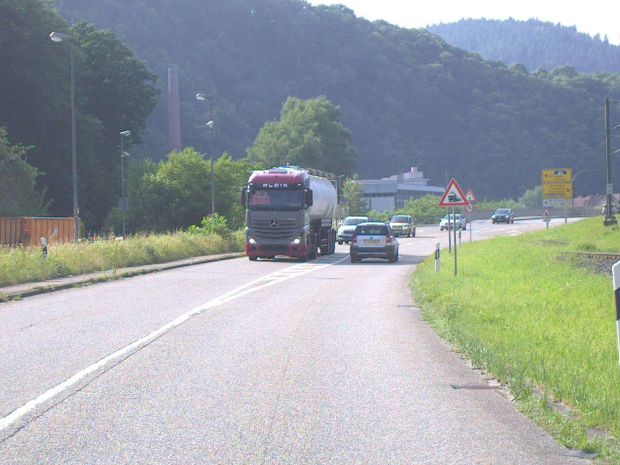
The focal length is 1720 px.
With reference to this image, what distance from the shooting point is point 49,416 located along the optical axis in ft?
45.3

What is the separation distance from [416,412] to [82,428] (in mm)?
2953

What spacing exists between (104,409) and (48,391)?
157 centimetres

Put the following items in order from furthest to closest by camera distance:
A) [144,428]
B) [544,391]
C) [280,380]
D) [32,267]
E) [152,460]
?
[32,267] → [280,380] → [544,391] → [144,428] → [152,460]

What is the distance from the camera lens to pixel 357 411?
1440 centimetres

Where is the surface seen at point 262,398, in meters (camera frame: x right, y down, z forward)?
(-0.42, 1.47, 15.36)

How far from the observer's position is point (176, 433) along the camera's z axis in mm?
12787

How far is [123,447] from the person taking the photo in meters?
12.0

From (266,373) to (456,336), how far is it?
248 inches

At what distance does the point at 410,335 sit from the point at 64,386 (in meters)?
8.46

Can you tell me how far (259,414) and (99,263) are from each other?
123 feet

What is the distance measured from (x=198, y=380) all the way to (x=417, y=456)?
6.03 meters

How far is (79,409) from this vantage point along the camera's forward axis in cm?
1427

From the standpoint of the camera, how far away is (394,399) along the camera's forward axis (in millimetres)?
15449

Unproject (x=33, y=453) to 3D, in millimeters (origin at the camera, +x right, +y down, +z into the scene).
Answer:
(-1863, 1486, 11557)

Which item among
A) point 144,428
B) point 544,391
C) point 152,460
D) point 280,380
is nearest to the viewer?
point 152,460

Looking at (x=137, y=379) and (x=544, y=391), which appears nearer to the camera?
(x=544, y=391)

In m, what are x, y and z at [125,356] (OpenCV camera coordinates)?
(-2.17, 1.44, 20.09)

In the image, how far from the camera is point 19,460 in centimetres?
1127

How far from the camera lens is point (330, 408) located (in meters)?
14.7

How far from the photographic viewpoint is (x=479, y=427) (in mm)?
13294

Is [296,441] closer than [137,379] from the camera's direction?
Yes
